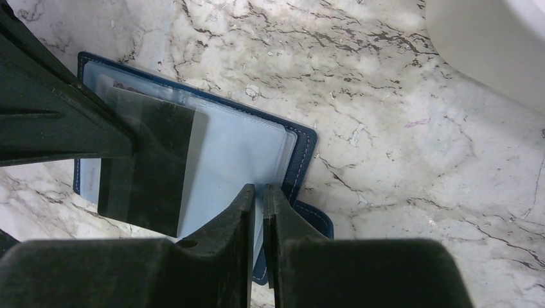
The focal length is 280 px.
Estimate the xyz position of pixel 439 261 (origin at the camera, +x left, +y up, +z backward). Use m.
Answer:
(-0.019, -0.012, -0.032)

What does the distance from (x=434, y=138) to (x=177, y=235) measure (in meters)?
0.154

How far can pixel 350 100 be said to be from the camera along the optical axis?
5.29 inches

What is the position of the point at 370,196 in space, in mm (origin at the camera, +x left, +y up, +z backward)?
(-49, -21, -142)

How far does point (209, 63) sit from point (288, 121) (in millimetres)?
55

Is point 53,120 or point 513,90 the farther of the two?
point 53,120

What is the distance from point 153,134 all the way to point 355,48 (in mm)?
119

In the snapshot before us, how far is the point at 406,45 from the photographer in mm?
121

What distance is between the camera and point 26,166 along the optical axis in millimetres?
226

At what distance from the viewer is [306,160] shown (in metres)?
0.147

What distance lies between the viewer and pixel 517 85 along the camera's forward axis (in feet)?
0.368

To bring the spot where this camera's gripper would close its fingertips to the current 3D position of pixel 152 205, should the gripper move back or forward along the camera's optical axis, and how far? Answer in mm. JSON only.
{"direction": "forward", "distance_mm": 24}

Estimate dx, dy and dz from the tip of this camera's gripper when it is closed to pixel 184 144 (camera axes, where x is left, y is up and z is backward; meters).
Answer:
(0.044, 0.025, -0.010)

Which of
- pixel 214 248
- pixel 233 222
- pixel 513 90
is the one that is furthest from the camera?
pixel 513 90

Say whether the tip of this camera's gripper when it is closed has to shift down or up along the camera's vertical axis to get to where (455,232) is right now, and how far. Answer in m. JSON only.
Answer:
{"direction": "down", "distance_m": 0.019}

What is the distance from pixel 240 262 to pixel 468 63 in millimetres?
120

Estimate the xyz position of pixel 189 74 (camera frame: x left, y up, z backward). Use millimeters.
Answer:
(49, 47, -158)

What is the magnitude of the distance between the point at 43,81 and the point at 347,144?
0.143 m

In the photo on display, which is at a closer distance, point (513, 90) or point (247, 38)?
point (513, 90)

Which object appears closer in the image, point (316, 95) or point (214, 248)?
point (214, 248)

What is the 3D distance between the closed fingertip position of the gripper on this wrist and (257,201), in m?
0.008

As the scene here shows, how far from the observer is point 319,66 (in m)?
0.135

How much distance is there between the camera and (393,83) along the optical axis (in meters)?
0.127

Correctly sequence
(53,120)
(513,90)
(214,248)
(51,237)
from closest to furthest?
(214,248) → (513,90) → (53,120) → (51,237)

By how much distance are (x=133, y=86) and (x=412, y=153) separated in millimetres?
159

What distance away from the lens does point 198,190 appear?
0.536ft

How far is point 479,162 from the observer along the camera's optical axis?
123 millimetres
